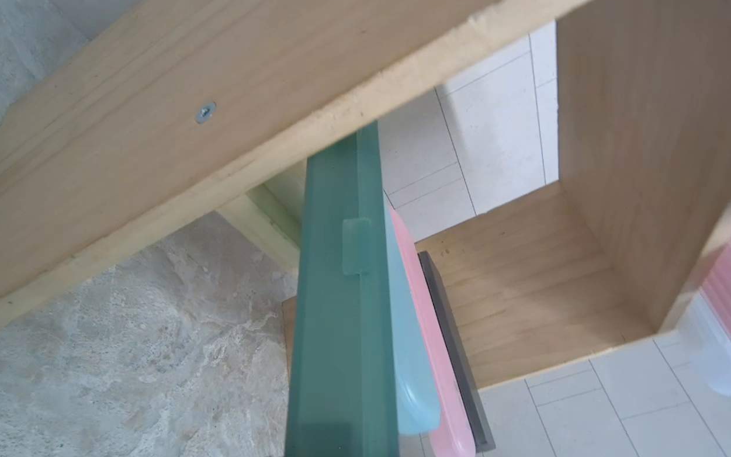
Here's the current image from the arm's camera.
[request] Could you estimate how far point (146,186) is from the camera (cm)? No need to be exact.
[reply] 15 centimetres.
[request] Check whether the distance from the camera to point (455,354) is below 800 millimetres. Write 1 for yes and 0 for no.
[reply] 1
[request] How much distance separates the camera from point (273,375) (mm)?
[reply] 480 millimetres.
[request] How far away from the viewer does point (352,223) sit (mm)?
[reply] 110 millimetres.
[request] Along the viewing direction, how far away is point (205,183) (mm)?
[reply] 139 millimetres.
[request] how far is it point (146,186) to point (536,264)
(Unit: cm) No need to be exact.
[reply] 41 centimetres.
